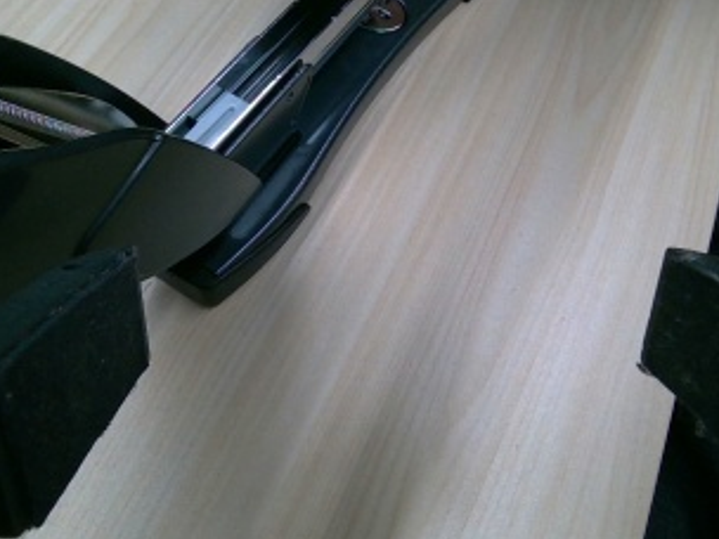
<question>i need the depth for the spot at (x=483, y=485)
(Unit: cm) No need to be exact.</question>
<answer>16</answer>
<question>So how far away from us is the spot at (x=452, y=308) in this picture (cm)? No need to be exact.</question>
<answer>18</answer>
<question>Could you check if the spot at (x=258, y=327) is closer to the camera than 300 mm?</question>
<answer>Yes.</answer>
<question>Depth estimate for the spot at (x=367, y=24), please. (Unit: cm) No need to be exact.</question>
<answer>21</answer>
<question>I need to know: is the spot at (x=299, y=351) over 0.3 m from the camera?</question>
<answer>No.</answer>
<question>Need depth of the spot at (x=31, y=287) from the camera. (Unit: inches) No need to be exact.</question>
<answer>3</answer>
